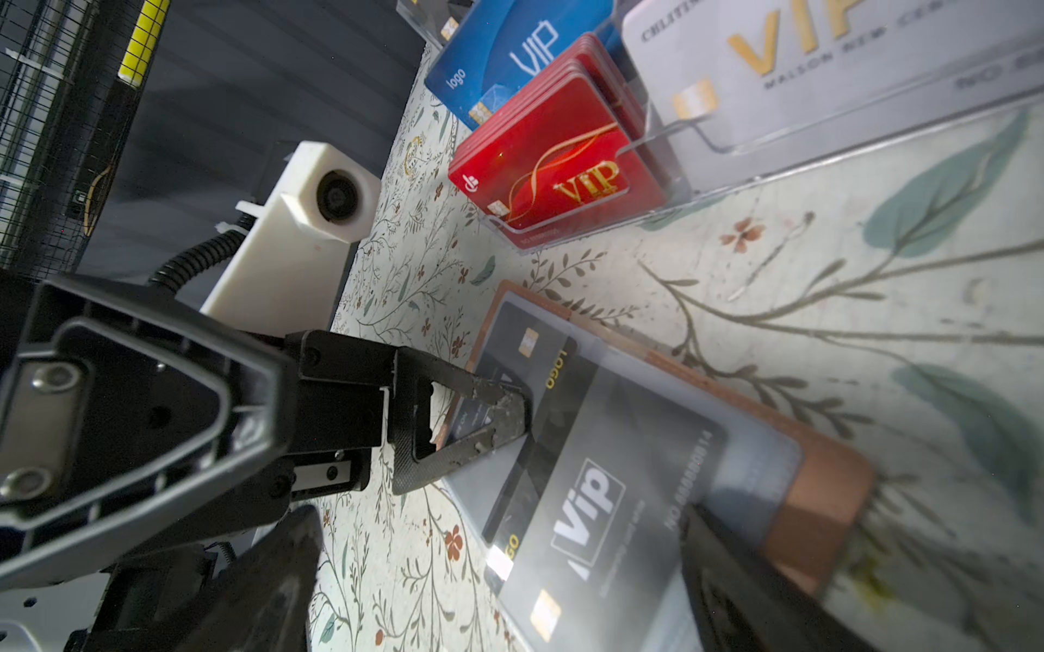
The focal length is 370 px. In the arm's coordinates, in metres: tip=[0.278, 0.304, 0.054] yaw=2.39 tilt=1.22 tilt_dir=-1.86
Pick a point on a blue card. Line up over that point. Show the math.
Blue card: pixel (513, 35)
Where the gripper would land: (589, 528)
Gap right in the image ≈ 0.034 m, ignoring height (the point only appears left of the landing spot because of the viewpoint)
Gap up in the image ≈ 0.151 m
Image right, in the arm's axes = (cos(yaw), sin(yaw)) = (cos(2.39), sin(2.39)) = (-0.731, 0.683)
Image up, in the arm's axes = (-sin(yaw), cos(yaw)) = (-0.683, -0.731)
Move = gap right * image right + gap up * image up = 0.034 * (-0.731, 0.683) + 0.151 * (-0.683, -0.731) = (-0.128, -0.087) m
Target = tip + move = (0.278, 0.304) + (-0.128, -0.087) = (0.150, 0.217) m
Length of the move = sqrt((-0.128)^2 + (-0.087)^2) = 0.155 m
Already lined up (within 0.02 m)? 0.155 >= 0.02, so no
